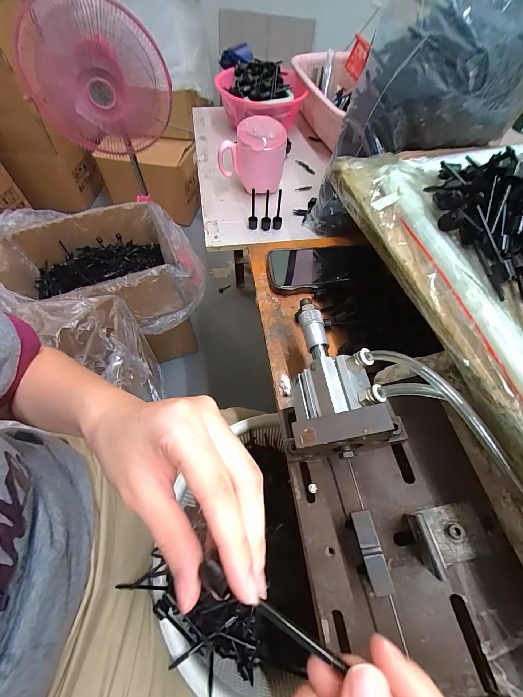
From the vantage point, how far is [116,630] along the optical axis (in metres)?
0.328

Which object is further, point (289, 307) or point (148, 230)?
point (148, 230)

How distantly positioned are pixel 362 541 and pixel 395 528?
0.136ft

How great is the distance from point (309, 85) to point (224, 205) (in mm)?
308

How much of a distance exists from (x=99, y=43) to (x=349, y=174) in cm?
79.5

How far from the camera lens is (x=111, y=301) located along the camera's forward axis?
69.9 centimetres

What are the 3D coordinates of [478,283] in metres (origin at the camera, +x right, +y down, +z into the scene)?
(0.158, -0.047, 0.213)

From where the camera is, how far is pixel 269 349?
0.363 meters

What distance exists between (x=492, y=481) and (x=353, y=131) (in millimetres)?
434

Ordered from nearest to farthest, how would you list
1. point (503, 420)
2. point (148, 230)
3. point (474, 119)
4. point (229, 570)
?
1. point (229, 570)
2. point (503, 420)
3. point (474, 119)
4. point (148, 230)

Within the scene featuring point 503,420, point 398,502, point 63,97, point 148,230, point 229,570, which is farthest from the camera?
point 148,230

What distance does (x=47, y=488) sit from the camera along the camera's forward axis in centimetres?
29.2

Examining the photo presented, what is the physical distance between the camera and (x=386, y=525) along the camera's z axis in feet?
0.775

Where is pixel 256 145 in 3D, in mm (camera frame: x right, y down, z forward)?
(-7, -311, 447)

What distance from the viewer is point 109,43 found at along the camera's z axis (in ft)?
2.212

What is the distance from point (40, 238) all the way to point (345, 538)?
3.667 ft

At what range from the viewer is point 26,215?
0.877 metres

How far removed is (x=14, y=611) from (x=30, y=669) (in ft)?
0.176

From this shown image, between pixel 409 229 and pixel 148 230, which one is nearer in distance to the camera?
pixel 409 229

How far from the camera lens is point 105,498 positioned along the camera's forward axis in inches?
14.86

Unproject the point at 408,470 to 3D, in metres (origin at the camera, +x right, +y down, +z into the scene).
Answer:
(0.125, 0.104, 0.249)

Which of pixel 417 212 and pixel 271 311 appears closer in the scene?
pixel 417 212

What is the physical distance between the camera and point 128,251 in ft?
3.126
